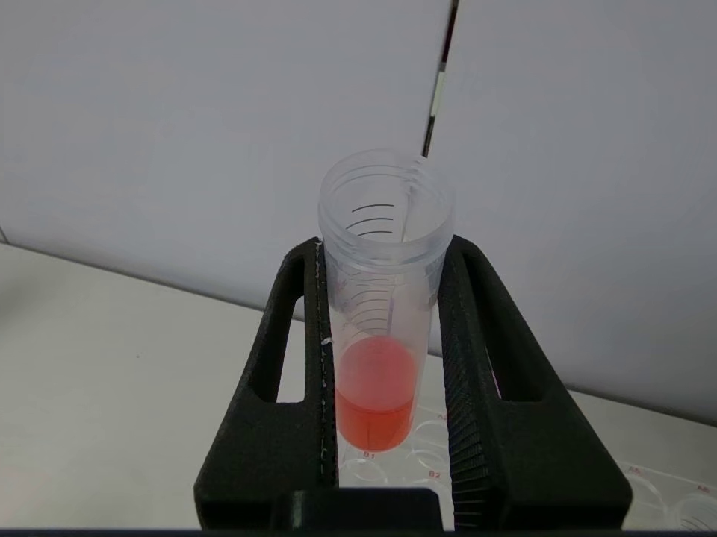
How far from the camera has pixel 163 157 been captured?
36.4cm

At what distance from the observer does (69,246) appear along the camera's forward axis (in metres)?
0.463

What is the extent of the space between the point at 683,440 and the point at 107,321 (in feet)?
1.568

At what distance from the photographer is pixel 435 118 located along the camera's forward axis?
0.294 metres

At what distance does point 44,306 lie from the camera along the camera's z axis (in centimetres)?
42.1

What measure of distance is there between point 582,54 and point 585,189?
0.082 meters

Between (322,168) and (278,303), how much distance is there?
25.7 cm

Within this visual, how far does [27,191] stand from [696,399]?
59.8cm

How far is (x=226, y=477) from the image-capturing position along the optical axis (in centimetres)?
5.9

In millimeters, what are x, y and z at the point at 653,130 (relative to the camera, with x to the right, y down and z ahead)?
(160, -75, 270)

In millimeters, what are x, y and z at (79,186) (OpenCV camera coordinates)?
(-238, -70, 406)

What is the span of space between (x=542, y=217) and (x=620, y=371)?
0.166 meters

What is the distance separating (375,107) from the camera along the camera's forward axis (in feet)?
0.979

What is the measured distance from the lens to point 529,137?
0.288m

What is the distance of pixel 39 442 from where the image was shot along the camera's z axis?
33.1 centimetres

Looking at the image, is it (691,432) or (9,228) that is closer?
(691,432)

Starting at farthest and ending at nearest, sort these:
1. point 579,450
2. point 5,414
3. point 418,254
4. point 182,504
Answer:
point 5,414 → point 182,504 → point 418,254 → point 579,450

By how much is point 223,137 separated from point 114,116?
0.085 m

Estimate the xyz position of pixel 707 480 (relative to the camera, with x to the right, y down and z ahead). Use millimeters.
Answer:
(252, 154, 355)

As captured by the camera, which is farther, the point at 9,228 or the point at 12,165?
the point at 9,228

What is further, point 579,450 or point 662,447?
point 662,447

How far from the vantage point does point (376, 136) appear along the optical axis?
0.311 metres

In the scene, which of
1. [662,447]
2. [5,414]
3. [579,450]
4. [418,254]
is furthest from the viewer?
[662,447]
